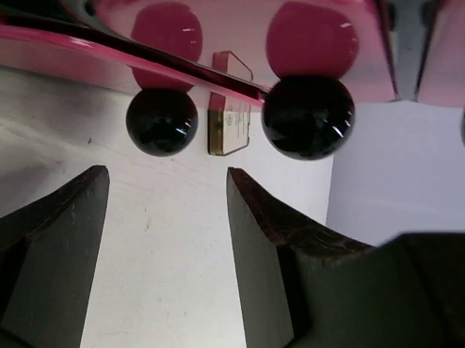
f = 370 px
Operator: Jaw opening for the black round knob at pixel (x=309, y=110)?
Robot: Best guess: 26 millimetres.
